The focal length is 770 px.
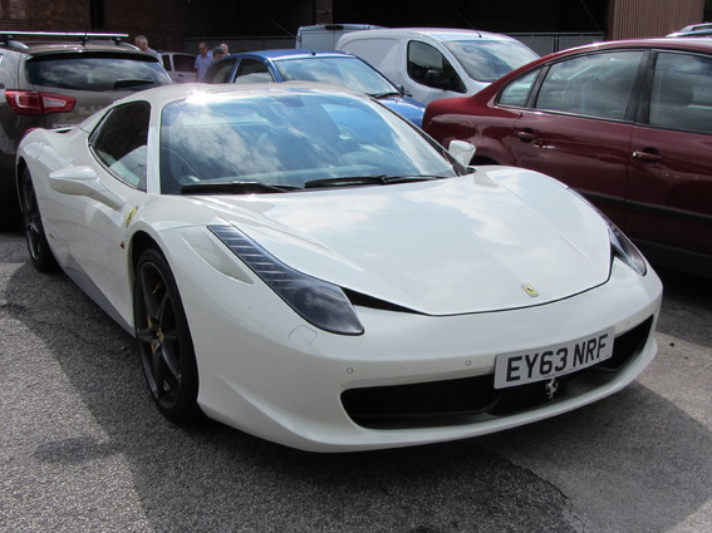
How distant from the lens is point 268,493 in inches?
99.2

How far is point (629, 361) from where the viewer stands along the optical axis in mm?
2832

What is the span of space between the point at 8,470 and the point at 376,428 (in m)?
1.33

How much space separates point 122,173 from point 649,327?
2398mm

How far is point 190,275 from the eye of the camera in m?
2.67

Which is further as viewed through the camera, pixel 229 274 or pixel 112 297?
pixel 112 297

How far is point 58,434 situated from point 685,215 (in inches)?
129

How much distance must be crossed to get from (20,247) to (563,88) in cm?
404

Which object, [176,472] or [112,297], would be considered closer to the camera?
[176,472]

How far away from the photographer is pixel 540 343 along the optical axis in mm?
2413

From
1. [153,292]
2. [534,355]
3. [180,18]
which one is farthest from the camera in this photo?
[180,18]

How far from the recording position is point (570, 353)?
248 cm

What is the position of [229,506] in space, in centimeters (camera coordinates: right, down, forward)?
(-41, 77, 245)

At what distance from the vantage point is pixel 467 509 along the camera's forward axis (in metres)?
2.39

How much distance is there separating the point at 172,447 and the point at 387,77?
721cm

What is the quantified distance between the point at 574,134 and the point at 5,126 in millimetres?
4275

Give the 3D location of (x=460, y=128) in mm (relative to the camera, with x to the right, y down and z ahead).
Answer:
(762, -1009, 5586)

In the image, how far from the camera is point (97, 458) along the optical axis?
9.04 ft

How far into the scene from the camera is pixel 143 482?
2.60 metres

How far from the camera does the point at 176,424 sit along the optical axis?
116 inches

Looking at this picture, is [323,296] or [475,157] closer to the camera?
[323,296]

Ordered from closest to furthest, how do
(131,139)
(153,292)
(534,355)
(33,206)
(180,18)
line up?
(534,355)
(153,292)
(131,139)
(33,206)
(180,18)

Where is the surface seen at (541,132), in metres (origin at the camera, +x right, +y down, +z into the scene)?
(1.21, -0.87, 4.95)
